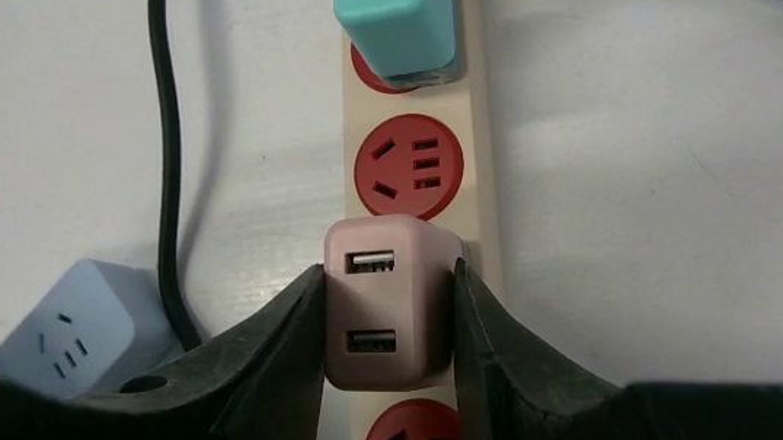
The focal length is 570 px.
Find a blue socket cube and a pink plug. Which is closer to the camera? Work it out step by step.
Blue socket cube: pixel (80, 337), depth ≈ 21.3 cm
Pink plug: pixel (387, 303), depth ≈ 13.3 cm
Comparison: 13.3 < 21.3
Closer: pink plug
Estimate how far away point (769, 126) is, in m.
0.180
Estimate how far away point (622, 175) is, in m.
0.191
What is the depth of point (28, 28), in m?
0.292
